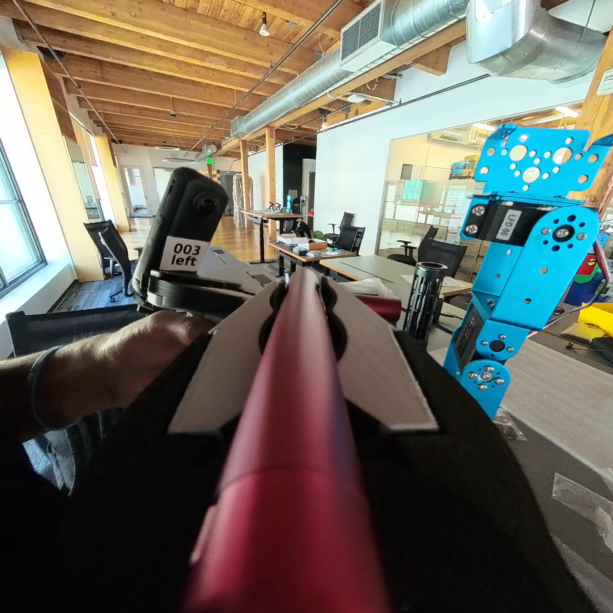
Question: depth of the point at [423, 163]
Give it in m.
Answer: 4.57

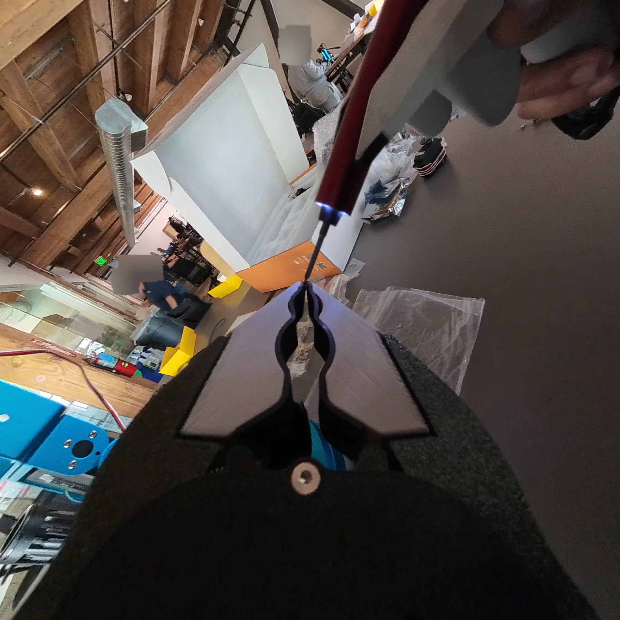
Question: depth of the point at [48, 162]
Give it in m.
Answer: 4.30

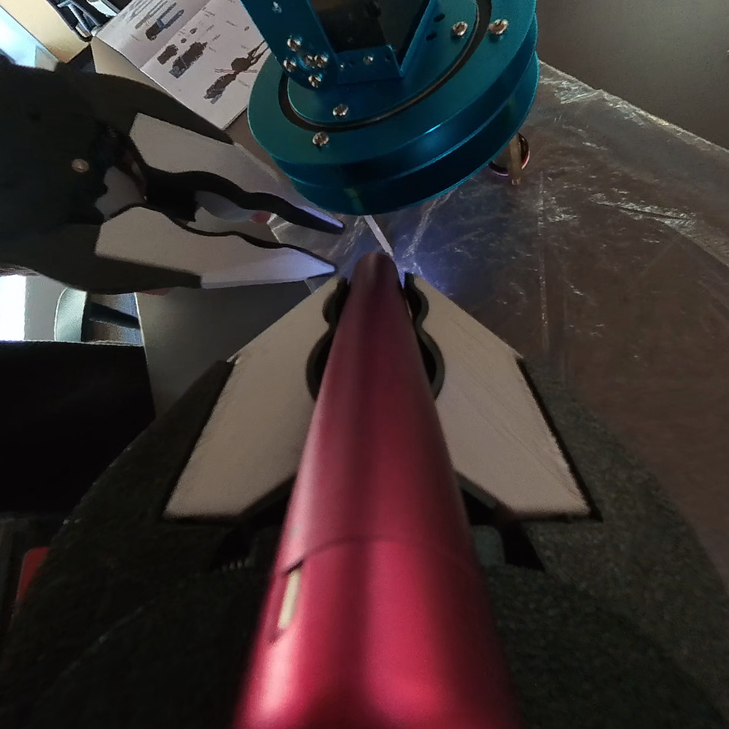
Question: depth of the point at [12, 4]
Give it in m.
Answer: 3.18

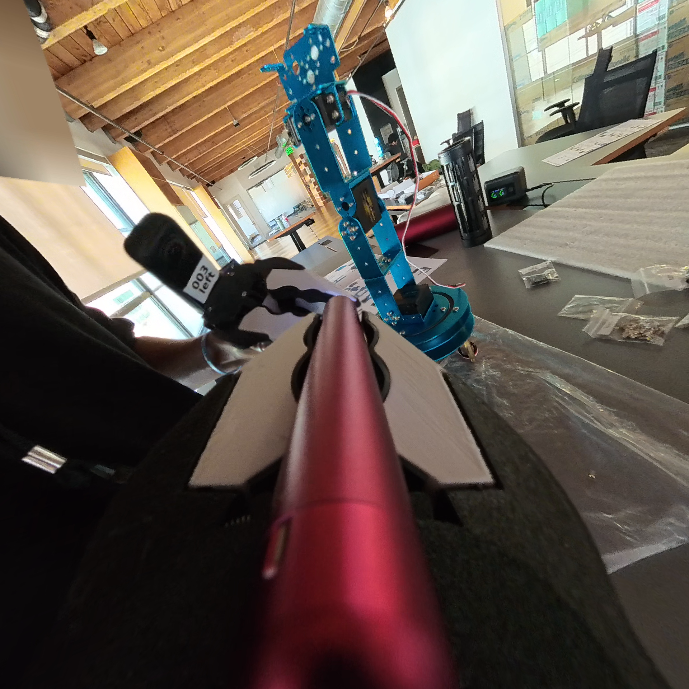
Question: depth of the point at [332, 309]
Give it in m.
Answer: 0.13

